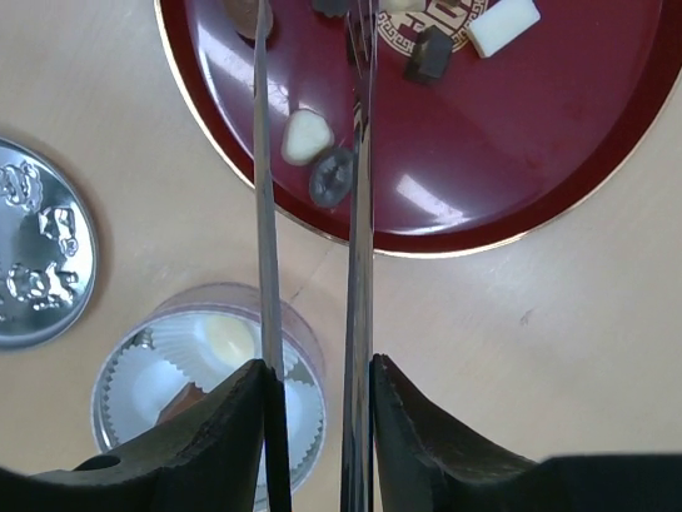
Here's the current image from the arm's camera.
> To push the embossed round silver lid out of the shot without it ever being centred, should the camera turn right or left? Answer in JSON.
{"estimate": "right"}
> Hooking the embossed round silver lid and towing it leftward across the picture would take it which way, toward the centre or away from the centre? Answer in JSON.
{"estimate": "away from the centre"}
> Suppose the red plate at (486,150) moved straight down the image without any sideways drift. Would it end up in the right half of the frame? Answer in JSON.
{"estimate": "yes"}
